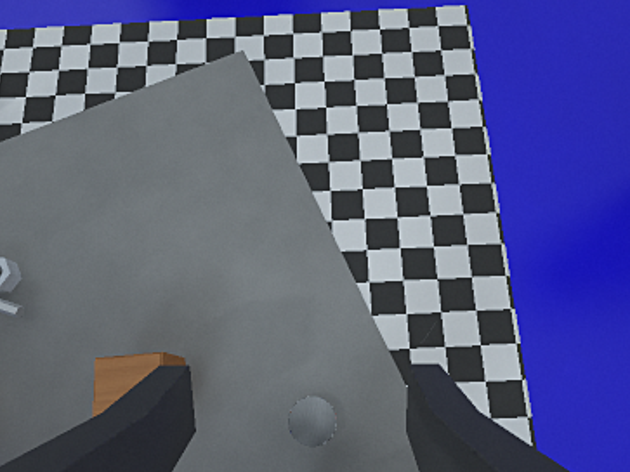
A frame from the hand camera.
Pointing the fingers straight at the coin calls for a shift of 0.001 m to the right and 0.042 m down.
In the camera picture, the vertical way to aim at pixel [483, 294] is up.
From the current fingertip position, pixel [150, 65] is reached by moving 0.098 m to the left, 0.138 m up and 0.154 m forward.
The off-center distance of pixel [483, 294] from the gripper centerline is 0.087 m to the right.
